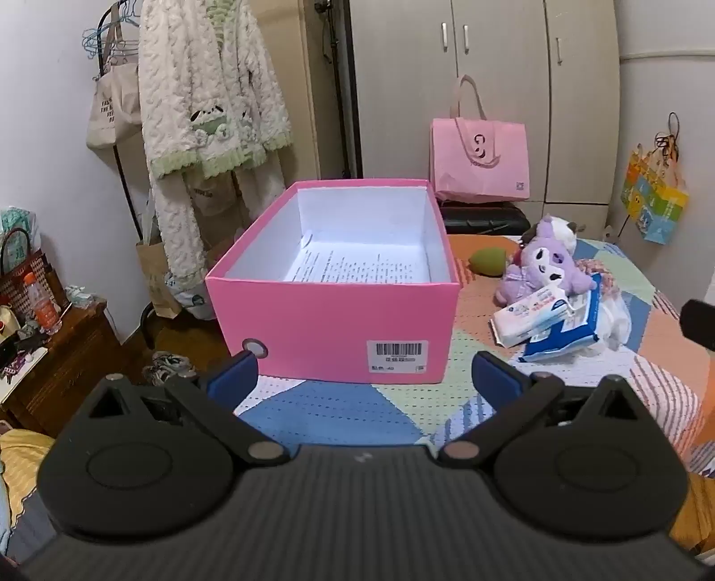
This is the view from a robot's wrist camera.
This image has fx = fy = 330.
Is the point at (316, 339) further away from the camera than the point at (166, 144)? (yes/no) No.
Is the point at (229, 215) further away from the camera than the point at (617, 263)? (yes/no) Yes.
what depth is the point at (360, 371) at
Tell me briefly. 28.6 cm, roughly.
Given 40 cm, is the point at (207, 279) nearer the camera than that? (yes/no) Yes.
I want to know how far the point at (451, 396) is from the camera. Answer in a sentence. I'd say 27.5 cm.
